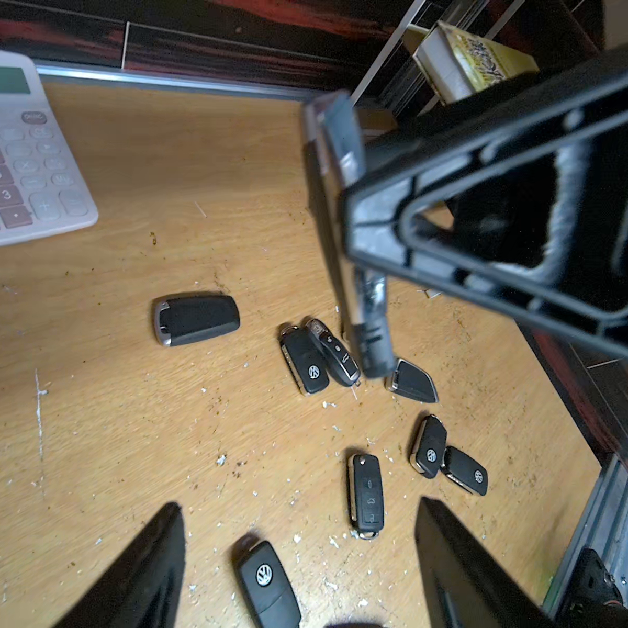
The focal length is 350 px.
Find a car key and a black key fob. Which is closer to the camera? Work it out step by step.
Car key: at (365, 467), depth ≈ 34.6 cm
Black key fob: at (267, 590), depth ≈ 26.6 cm
Compare the depths: 26.6 < 34.6
Closer: black key fob
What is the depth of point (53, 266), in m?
0.29
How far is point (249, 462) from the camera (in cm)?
31.0
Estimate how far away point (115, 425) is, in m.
0.27
